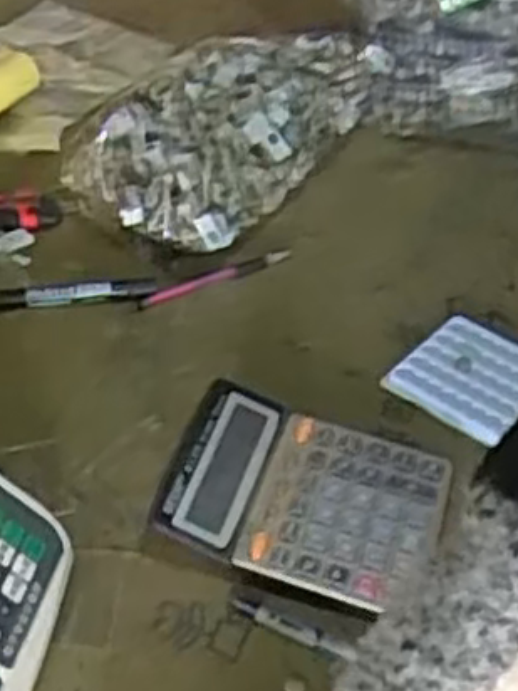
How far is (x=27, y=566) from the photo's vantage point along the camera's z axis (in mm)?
653

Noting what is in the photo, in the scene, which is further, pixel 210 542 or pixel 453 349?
pixel 453 349

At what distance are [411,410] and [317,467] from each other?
98 mm

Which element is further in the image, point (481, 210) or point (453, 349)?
point (481, 210)

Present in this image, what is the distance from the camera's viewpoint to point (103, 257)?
918 mm

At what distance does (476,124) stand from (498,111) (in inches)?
0.80

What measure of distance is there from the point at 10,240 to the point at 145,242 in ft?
0.371

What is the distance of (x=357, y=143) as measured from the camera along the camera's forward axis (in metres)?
1.048

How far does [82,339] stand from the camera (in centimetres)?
86.4

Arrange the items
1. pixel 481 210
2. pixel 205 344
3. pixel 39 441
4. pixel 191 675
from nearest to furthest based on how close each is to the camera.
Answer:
1. pixel 191 675
2. pixel 39 441
3. pixel 205 344
4. pixel 481 210

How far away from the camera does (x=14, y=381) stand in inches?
32.41

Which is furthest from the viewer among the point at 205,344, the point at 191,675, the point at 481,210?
the point at 481,210

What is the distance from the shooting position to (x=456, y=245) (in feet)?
3.098

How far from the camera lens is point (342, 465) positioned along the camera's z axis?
0.748m

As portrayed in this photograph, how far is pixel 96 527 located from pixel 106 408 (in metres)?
0.111

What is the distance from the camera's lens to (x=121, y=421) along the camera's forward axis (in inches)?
31.42

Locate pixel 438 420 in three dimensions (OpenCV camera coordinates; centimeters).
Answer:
(12.1, 5.2, 79.9)

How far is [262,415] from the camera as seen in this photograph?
30.08 inches

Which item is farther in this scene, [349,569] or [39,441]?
[39,441]

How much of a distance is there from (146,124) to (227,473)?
33.6cm

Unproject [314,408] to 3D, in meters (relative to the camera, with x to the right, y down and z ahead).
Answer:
(0.038, 0.045, 0.811)

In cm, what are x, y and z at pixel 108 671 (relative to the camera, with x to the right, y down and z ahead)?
(-8.7, 18.9, 64.9)

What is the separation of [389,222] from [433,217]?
37 mm
